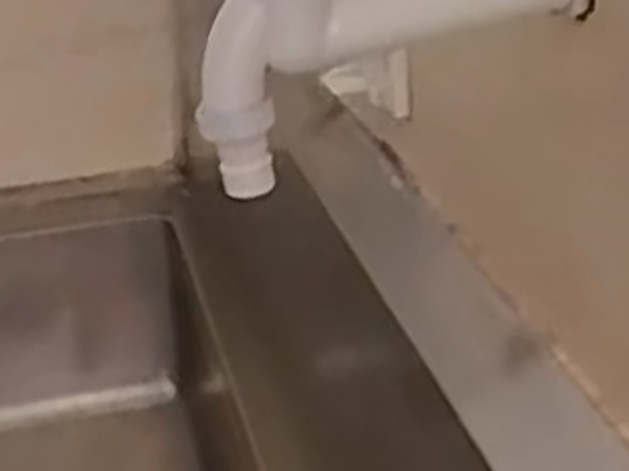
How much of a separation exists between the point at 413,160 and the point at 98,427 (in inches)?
25.80

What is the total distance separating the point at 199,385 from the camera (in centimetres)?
113.3

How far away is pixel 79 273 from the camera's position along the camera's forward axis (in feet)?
3.740

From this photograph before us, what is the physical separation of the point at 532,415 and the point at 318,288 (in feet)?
2.058

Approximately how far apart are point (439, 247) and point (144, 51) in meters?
0.760

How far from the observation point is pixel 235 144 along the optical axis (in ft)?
1.125

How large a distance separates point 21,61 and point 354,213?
0.953 meters

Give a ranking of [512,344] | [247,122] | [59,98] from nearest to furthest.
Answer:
[247,122] < [512,344] < [59,98]

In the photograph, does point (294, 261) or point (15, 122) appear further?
point (15, 122)

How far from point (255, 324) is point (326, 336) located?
0.225 feet

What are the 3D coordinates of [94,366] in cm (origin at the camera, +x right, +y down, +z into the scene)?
(-21.5, 12.8, 114.2)

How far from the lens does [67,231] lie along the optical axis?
112.8 centimetres

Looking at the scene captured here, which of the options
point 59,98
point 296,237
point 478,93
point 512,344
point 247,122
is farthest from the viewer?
point 59,98

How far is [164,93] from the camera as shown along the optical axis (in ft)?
3.965

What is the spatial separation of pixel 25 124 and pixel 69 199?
13.63 inches

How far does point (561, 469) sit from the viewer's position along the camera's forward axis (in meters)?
0.460

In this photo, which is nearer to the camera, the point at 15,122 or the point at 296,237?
the point at 296,237

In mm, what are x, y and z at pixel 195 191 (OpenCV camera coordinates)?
(-117, -44, 1140)

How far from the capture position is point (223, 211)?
1.115 meters

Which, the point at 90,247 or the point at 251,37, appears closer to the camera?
the point at 251,37

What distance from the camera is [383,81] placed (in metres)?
0.549

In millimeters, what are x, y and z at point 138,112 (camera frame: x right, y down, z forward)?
(-192, -135, 1268)

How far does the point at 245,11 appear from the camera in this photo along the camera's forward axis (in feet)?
1.110
